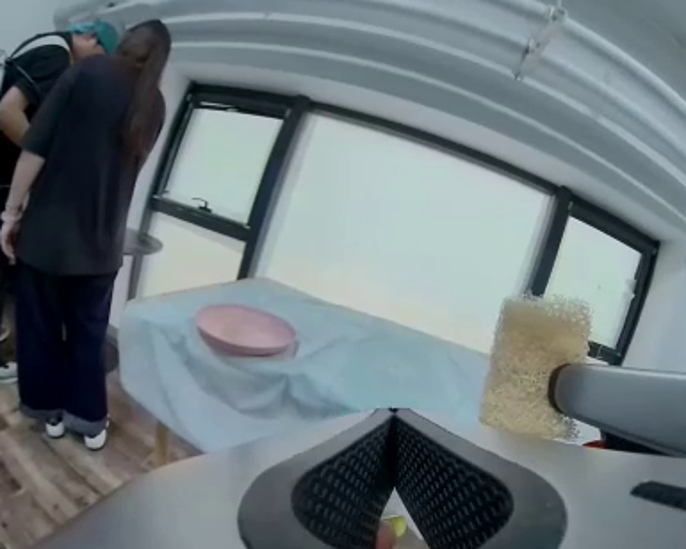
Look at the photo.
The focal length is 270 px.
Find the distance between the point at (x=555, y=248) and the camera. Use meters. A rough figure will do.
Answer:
1.25 meters.
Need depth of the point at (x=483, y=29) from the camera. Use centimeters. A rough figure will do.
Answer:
72 centimeters.
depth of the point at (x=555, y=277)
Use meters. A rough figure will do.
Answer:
1.29 meters.
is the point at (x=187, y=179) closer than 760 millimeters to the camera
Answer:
No.
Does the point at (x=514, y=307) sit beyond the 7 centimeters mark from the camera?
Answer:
Yes.
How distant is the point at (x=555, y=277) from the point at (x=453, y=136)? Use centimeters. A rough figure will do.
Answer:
103 centimeters.
